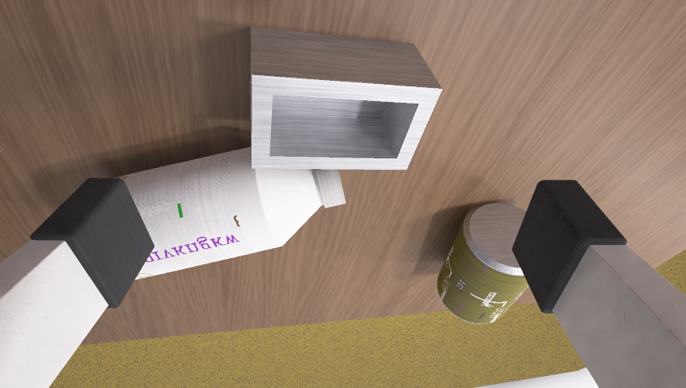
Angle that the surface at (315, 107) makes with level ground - 0 deg
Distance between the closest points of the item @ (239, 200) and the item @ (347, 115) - 5 millimetres
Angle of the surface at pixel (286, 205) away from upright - 46 deg
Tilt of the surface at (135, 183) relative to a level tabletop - 83 deg
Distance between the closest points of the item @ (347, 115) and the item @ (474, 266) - 126 millimetres
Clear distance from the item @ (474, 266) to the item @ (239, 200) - 129 millimetres
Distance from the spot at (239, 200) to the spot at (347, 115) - 80 millimetres
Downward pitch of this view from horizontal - 40 deg
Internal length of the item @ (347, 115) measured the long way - 70 millimetres
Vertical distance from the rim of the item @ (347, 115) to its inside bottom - 35 millimetres
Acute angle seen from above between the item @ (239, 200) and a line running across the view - 8 deg
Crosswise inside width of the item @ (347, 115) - 36 millimetres
